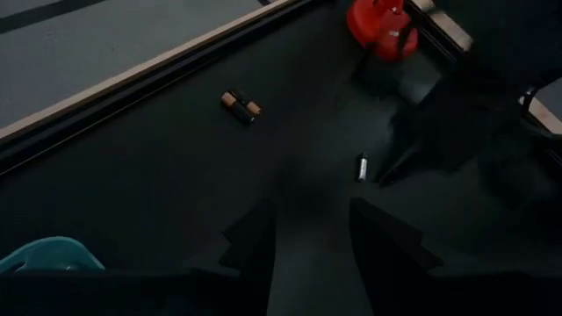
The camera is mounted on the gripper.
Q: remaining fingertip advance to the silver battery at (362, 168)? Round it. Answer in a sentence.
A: Projected onto the approach axis, the distance from the fingertips to the silver battery at (362, 168) comes to 0.28m.
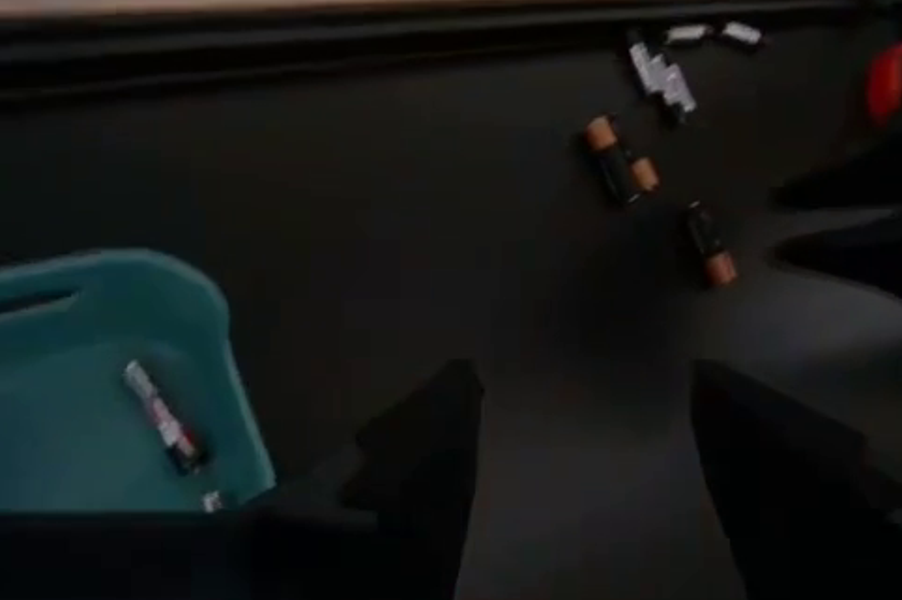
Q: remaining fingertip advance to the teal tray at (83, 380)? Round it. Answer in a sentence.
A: Projected onto the approach axis, the distance from the fingertips to the teal tray at (83, 380) comes to 0.08m.
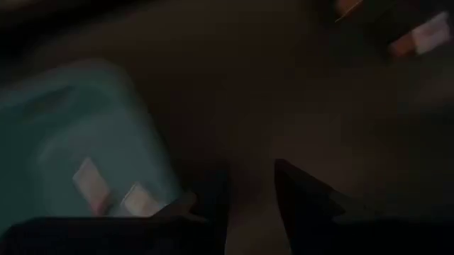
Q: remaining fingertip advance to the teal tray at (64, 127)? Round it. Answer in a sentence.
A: Projected onto the approach axis, the distance from the fingertips to the teal tray at (64, 127) comes to 0.07m.
